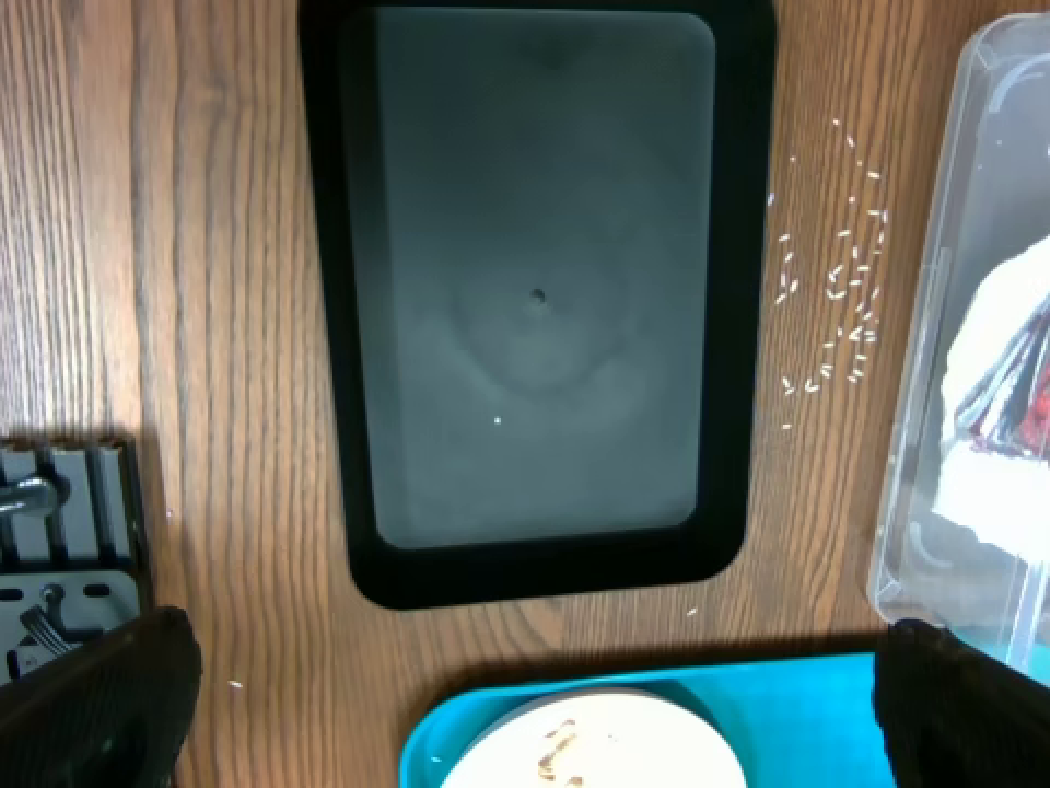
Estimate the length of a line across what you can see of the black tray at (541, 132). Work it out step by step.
Physical span ≈ 20.6 cm
Edge pixels: (327, 304), (757, 304)
Span in pixels = 757 − 327 = 430 px
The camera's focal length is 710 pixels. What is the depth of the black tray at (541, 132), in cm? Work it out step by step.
Distance = focal length × physical span ÷ span in pixels = 710 × 20.6 ÷ 430 = 34.0 cm
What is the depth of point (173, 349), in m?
0.316
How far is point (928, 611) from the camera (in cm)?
41.5
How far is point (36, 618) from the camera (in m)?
0.311
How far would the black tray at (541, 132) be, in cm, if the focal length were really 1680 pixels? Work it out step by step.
Distance = focal length × physical span ÷ span in pixels = 1680 × 20.6 ÷ 430 = 80.5 cm
